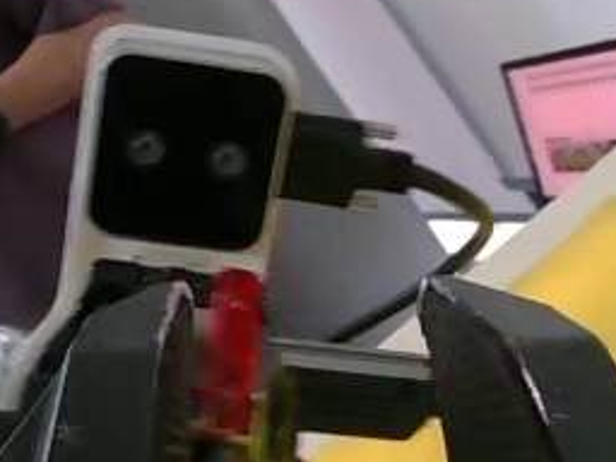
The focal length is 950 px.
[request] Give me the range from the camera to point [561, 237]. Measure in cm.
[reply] 78.5 centimeters
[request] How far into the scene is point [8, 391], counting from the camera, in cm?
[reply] 19.4 centimeters
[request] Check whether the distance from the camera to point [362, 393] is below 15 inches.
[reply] yes
